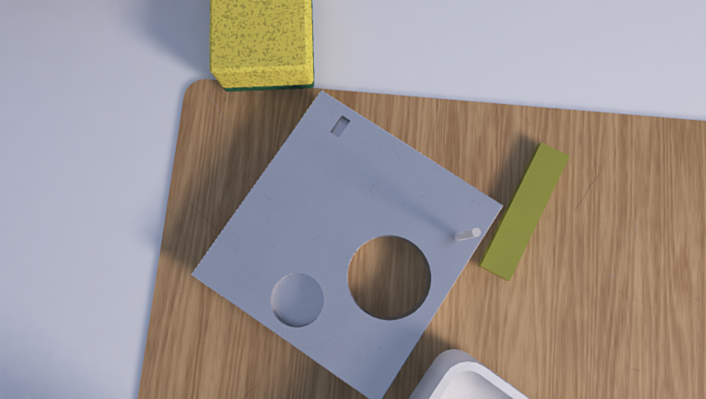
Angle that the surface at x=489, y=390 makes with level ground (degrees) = 0
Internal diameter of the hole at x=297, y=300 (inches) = 1.2
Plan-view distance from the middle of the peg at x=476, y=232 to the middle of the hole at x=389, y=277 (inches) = 1.9
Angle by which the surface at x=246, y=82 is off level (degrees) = 89
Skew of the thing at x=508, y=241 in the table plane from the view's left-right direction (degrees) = 62
